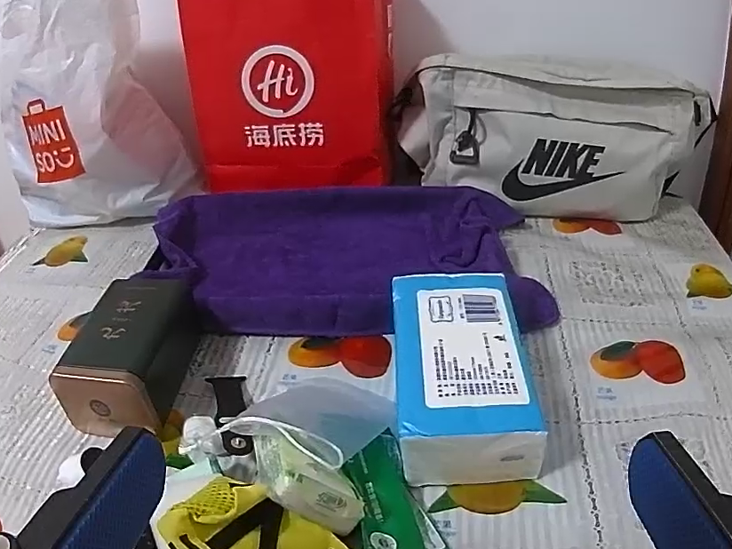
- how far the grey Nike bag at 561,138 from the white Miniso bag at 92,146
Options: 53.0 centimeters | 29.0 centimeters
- 53.0 centimeters
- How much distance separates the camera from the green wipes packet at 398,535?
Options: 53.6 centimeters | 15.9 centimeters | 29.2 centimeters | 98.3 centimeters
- 29.2 centimeters
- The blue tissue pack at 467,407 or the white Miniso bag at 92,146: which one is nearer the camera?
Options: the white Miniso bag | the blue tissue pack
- the blue tissue pack
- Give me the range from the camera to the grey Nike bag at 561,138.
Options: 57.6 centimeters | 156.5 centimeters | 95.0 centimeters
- 57.6 centimeters
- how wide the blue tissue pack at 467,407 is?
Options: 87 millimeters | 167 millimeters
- 87 millimeters
